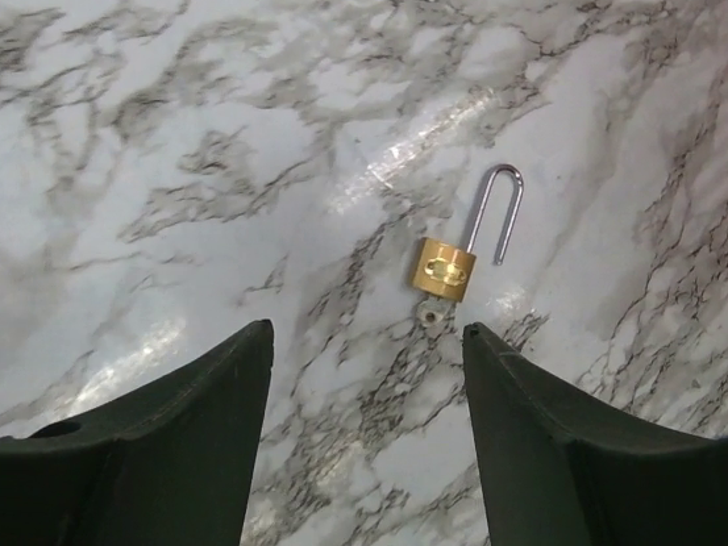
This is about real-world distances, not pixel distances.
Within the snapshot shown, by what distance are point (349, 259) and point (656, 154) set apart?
19.9 cm

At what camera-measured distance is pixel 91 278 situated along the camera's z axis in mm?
234

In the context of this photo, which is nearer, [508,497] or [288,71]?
[508,497]

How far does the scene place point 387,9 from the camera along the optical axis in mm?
260

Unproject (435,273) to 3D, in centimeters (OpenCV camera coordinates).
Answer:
(3.6, 0.0, 25.8)

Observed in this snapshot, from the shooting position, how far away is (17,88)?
22.5 cm

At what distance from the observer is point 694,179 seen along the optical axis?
307 millimetres

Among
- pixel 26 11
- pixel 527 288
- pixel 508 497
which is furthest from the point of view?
pixel 527 288

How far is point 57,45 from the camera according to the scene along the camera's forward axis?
22.8 centimetres

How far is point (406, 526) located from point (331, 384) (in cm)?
8.8

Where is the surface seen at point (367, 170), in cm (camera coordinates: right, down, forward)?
(0.2, -5.2, 26.1)

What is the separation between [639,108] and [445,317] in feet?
0.567

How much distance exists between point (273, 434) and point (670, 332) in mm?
243

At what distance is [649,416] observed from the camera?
0.305 metres

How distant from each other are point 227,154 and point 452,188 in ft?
0.376

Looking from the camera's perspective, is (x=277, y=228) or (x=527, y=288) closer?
(x=277, y=228)

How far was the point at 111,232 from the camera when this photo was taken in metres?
0.235

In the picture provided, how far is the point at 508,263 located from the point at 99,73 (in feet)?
0.719

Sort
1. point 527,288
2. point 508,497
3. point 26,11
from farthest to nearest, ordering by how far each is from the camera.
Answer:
1. point 527,288
2. point 26,11
3. point 508,497

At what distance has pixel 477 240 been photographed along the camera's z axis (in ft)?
0.904

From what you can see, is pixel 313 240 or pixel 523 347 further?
pixel 523 347

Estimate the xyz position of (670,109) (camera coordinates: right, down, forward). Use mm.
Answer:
(187, -99, 302)

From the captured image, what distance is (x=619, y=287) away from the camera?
0.297 meters
